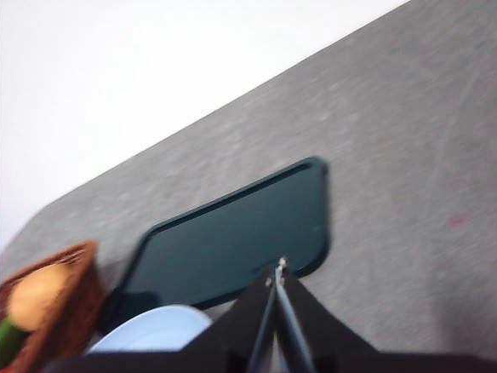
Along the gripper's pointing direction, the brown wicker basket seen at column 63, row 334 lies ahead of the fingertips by 197 mm.
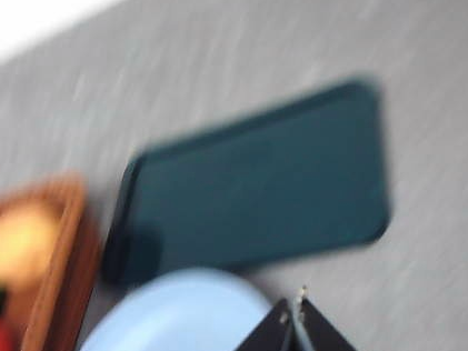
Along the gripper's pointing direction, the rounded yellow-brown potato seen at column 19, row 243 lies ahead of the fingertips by 283 mm.
